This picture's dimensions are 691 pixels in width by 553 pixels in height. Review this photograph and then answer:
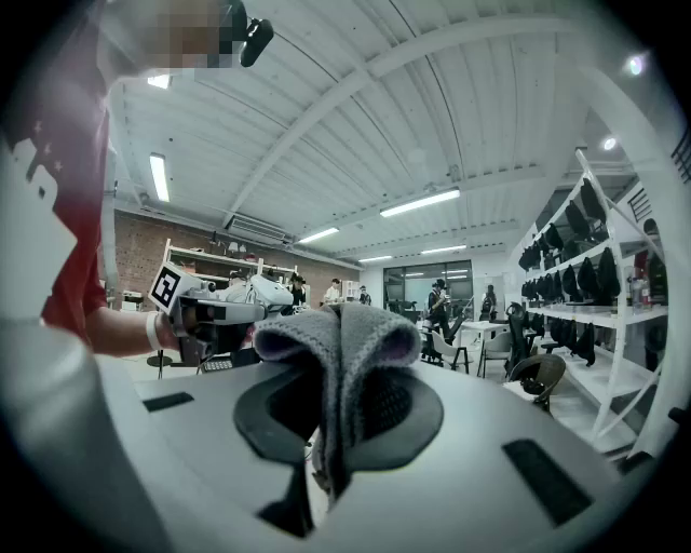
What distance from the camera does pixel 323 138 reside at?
1542mm

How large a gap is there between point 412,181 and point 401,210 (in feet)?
1.549

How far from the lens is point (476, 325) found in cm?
215.5

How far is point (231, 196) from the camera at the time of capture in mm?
2467

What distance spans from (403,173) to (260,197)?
2451 mm

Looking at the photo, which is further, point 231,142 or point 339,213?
point 339,213

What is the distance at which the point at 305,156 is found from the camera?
1799mm

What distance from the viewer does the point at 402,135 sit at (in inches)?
56.06

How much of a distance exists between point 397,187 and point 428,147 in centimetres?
84.0

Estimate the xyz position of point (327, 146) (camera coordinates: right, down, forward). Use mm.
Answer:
(-198, -1472, 1651)

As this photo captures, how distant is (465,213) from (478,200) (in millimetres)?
502

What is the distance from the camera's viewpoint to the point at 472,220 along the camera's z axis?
301.0cm

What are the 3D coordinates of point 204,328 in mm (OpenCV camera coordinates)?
(-224, 94, 204)

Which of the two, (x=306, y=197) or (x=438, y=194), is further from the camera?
(x=306, y=197)

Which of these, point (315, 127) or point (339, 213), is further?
point (339, 213)

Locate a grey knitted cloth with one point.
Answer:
(337, 329)

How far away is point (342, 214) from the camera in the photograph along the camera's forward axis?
3.294 meters

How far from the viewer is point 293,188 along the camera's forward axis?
245.9 cm
